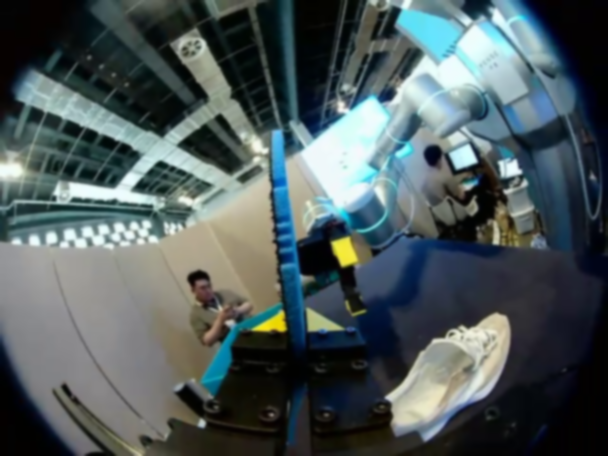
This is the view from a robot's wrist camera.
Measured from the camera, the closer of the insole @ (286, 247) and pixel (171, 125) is the insole @ (286, 247).
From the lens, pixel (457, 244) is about 59cm away.
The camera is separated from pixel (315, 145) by 199cm.
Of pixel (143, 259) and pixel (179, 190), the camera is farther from pixel (179, 190).
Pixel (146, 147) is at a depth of 332cm.
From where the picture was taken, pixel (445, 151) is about 193cm away.
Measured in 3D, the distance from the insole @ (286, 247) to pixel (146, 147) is 524cm.
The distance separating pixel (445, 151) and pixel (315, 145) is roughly 168cm.
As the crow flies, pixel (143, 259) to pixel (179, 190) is 511cm.
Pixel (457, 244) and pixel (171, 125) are 526cm apart.
